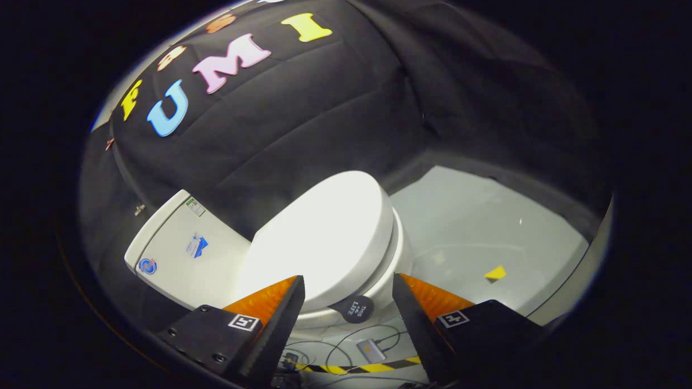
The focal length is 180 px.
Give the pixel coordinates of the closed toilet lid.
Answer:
[322, 239]

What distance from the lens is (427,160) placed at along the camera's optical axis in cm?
102.3

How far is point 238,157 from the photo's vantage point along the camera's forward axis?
761 millimetres

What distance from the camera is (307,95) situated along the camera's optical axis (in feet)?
2.299

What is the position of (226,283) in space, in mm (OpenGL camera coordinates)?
(-314, -260, -351)

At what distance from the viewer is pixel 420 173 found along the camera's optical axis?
102.4 cm

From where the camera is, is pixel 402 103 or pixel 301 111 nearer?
pixel 301 111

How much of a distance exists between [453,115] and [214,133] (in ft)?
3.791

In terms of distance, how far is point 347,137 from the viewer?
0.853 meters

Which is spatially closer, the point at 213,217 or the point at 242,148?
the point at 213,217

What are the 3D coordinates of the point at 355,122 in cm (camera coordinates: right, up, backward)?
(4.4, 39.7, -82.4)

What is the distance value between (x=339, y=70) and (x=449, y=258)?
1009mm

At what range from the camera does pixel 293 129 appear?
76.9 centimetres

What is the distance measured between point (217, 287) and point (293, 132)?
29.55 inches

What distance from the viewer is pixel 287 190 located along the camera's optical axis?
3.002ft

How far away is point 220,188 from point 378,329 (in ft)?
3.237

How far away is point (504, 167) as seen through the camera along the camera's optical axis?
2.055 feet

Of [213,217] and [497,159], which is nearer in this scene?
[213,217]
